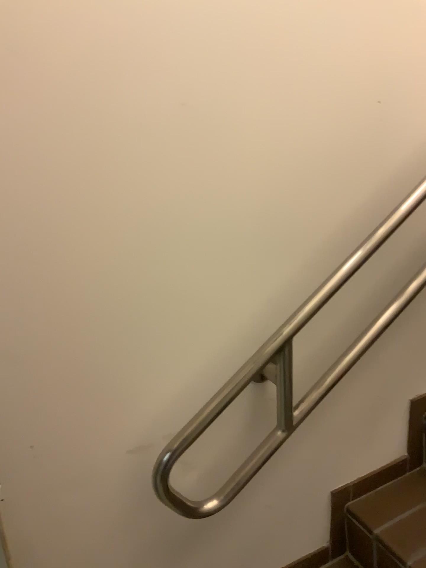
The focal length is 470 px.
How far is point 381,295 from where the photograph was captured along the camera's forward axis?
1.15 m

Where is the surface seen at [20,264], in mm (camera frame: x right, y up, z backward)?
(-303, 22, -750)

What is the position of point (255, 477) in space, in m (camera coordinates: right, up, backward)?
(0.10, -0.46, -1.10)

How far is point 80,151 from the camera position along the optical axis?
2.46 feet

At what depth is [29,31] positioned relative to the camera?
68cm

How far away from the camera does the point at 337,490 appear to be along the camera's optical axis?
126cm

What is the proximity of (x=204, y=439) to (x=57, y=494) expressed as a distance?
303 mm

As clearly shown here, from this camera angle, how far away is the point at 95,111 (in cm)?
75

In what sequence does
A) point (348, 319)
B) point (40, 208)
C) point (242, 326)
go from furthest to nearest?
point (348, 319) → point (242, 326) → point (40, 208)

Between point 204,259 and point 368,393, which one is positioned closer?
point 204,259

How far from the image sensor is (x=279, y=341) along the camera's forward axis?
93 centimetres

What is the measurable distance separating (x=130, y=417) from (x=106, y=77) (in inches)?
23.8

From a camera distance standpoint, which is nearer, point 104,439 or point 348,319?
point 104,439

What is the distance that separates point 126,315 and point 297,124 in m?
0.49

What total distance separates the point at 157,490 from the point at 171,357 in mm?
262

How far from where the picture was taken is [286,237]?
3.21 ft

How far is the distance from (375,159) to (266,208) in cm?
30

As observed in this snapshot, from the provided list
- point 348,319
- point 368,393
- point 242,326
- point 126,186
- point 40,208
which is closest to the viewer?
point 40,208

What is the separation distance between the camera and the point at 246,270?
3.13 feet

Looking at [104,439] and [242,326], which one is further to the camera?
[242,326]

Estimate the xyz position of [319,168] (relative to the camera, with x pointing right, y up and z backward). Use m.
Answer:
(0.22, 0.22, -0.98)

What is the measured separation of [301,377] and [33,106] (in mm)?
783

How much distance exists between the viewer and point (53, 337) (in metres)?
0.80
